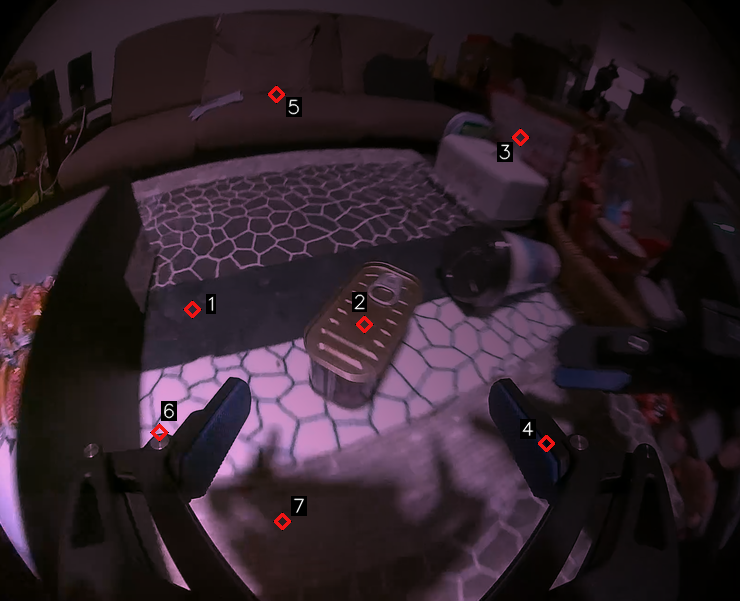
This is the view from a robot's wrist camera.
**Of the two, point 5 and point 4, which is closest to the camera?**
point 4

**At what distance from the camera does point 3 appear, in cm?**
37.5

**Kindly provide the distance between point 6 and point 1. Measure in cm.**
11.4

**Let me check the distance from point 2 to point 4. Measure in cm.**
12.8

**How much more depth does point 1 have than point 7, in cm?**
9.3

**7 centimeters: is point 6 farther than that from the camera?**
Yes.

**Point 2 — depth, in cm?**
17.7

